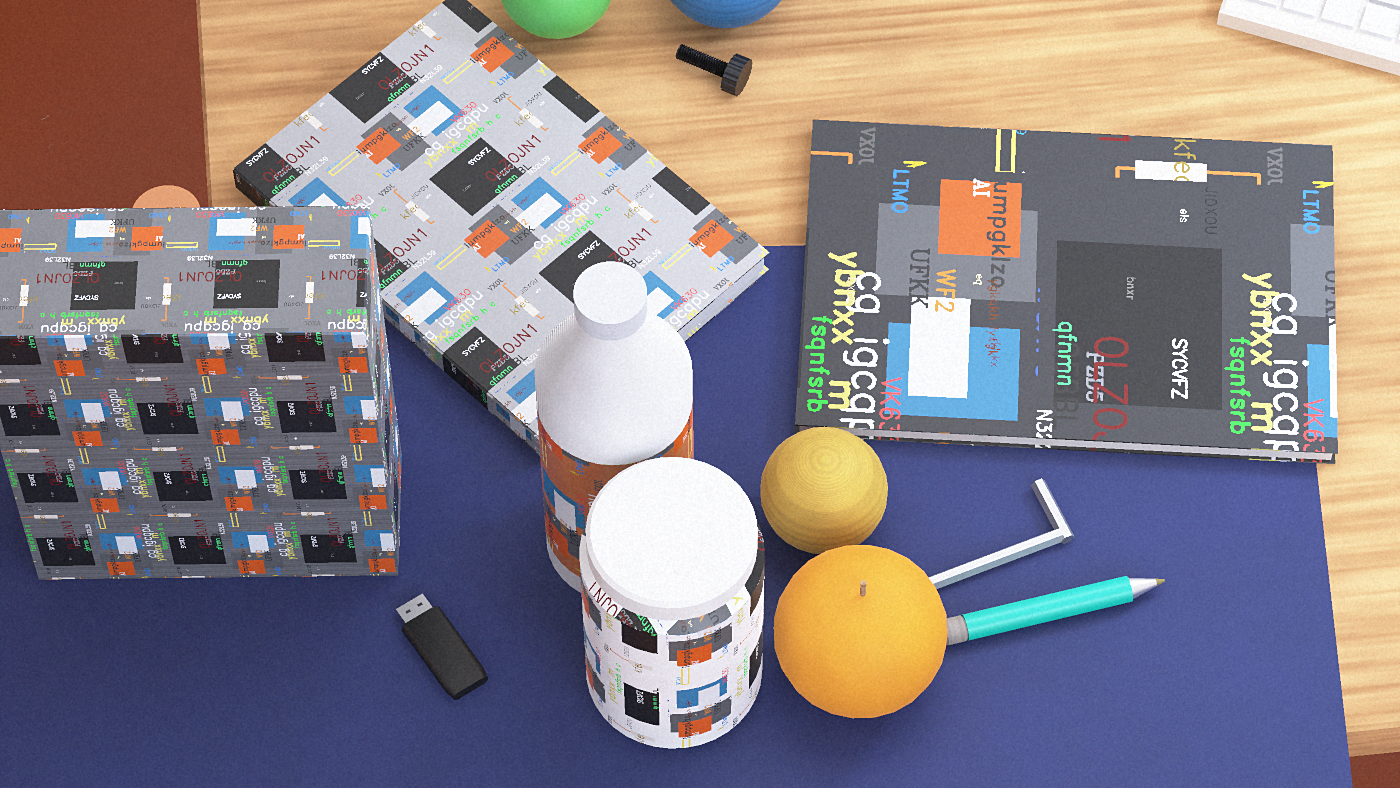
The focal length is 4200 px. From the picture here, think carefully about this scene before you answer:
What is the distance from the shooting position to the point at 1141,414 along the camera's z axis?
1.91 meters

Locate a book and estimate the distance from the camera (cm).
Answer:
(1070,292), 194.1 cm

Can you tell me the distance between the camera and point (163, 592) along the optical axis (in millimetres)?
1875

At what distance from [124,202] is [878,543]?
1085 mm

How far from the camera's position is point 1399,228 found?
1.97 meters

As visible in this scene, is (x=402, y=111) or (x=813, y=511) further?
(x=402, y=111)

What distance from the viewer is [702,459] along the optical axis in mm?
1908

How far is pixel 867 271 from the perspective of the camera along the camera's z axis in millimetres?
1947

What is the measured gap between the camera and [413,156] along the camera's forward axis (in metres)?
1.97

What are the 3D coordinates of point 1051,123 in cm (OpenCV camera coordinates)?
(16.7, -12.9, 200.1)

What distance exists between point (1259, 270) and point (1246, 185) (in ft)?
0.15

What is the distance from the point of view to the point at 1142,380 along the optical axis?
6.288 ft

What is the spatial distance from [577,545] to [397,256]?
0.19m

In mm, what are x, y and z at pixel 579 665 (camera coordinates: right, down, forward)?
(-53, 120, 1856)

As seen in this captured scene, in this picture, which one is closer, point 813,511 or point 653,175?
point 813,511

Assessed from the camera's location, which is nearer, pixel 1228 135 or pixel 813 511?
pixel 813 511

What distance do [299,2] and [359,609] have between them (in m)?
0.33

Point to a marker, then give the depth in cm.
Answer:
(1047,608), 185.7 cm

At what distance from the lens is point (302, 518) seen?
6.008 ft
